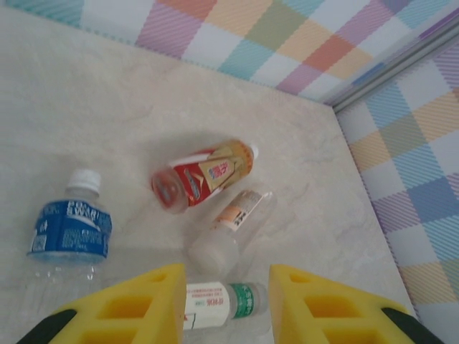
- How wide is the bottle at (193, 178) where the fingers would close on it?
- Roughly 2.4 in
